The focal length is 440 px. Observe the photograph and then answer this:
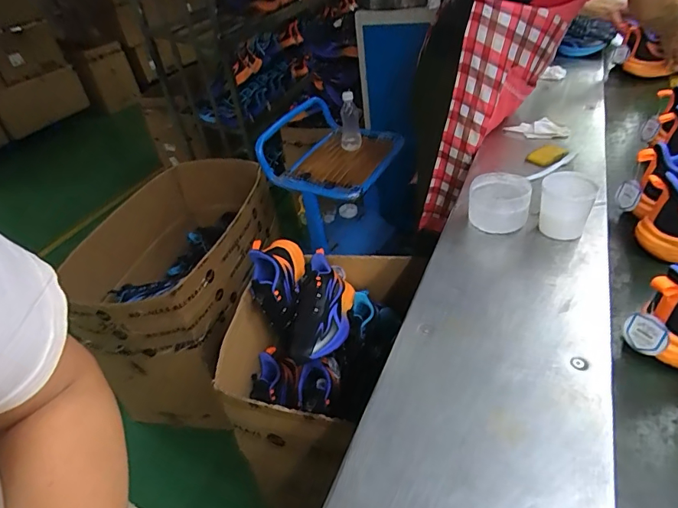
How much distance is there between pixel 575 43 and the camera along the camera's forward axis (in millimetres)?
1339

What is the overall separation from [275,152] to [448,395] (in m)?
1.774

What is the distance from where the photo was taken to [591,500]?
389 millimetres

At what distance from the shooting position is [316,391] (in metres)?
0.848

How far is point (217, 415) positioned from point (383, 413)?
0.870 meters

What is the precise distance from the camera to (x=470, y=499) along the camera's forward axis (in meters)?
0.400

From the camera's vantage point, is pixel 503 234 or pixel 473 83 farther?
pixel 473 83

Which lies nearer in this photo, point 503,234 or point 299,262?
point 503,234

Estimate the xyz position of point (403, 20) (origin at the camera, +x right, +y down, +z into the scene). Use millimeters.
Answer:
(188, -681, 1287)

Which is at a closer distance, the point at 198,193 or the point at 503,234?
the point at 503,234

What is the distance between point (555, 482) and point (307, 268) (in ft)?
2.089

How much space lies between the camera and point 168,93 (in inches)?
76.50

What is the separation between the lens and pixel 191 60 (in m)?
1.847

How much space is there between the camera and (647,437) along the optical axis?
1.452ft

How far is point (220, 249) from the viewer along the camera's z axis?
114.4 cm

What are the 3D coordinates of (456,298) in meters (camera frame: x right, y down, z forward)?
(0.161, 0.061, 0.606)

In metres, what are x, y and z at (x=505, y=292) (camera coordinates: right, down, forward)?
(0.226, 0.053, 0.601)

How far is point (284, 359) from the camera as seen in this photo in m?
0.995

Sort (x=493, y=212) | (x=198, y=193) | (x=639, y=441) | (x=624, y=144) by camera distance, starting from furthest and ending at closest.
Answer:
1. (x=198, y=193)
2. (x=624, y=144)
3. (x=493, y=212)
4. (x=639, y=441)

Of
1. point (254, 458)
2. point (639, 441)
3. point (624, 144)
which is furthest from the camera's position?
point (624, 144)

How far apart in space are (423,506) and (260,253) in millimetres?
619

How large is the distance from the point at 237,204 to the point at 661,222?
1.240 metres

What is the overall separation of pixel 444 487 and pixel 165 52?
2.011 meters
